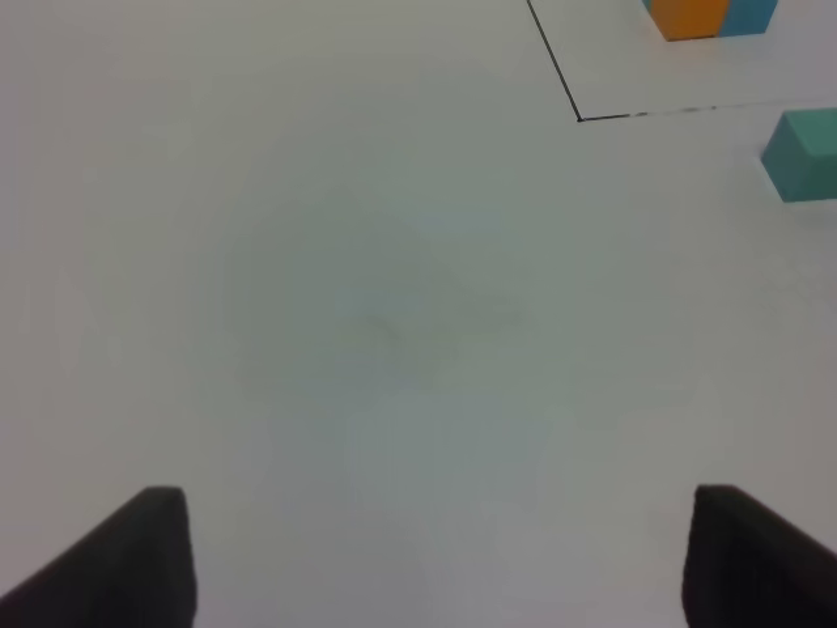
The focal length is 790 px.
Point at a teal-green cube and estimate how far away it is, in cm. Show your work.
Pixel: (801, 153)
Edges: (799, 110), (799, 200)
Size in the image = 200 − 110 = 90 px
Actual size ≈ 5.4 cm
Distance from the camera = focal length × actual size / size in the image = 790 × 5.4 / 90 = 47.4 cm
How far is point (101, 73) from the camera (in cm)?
56.2
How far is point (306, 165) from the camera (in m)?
0.509
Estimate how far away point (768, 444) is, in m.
0.393
